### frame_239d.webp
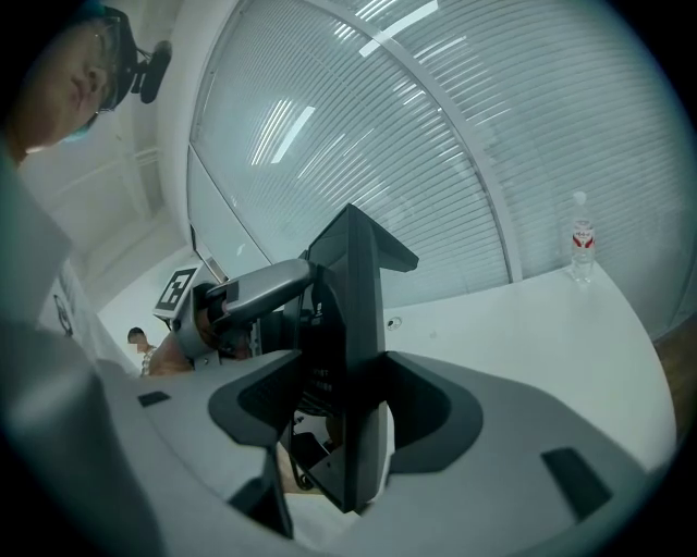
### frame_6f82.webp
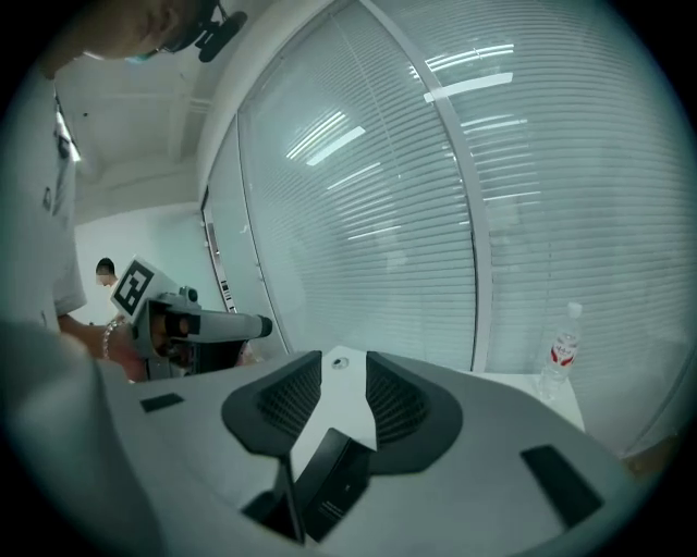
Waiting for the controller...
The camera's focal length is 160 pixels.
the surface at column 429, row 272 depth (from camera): 43.0 cm
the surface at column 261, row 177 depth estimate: 76.7 cm
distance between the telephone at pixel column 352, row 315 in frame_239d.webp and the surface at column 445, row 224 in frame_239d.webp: 48.8 cm
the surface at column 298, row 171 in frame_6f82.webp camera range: 60.1 cm
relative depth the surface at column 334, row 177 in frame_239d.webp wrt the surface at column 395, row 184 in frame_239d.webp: 6.8 cm
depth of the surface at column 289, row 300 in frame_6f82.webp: 87.3 cm
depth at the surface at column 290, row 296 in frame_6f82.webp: 85.4 cm
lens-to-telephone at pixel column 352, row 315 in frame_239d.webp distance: 10.2 cm
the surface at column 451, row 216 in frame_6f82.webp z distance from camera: 36.0 cm
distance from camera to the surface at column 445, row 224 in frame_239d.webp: 44.8 cm
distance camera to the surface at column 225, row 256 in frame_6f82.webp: 142.9 cm
